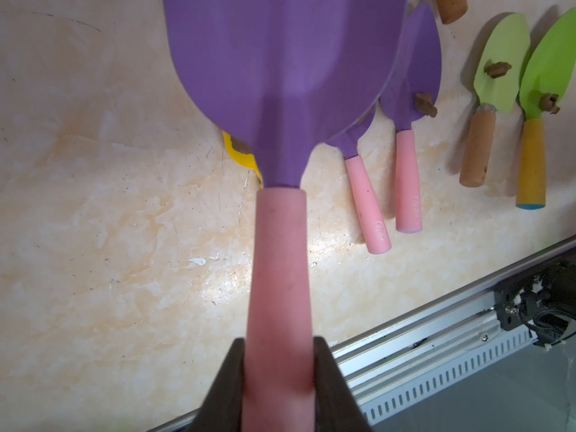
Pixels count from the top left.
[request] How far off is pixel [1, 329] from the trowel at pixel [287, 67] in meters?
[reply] The actual distance between the trowel at pixel [287, 67] and pixel [1, 329] is close to 0.332 m.
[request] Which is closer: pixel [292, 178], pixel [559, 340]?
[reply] Of pixel [292, 178] and pixel [559, 340], the camera is closer to pixel [292, 178].
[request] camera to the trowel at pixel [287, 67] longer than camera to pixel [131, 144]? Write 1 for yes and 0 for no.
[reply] 0
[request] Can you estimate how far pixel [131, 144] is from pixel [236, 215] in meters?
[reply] Between pixel [236, 215] and pixel [131, 144], the distance is 0.114 m.
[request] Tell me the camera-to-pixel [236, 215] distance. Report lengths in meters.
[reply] Along the camera's viewing axis, pixel [236, 215] is 0.251 m out.
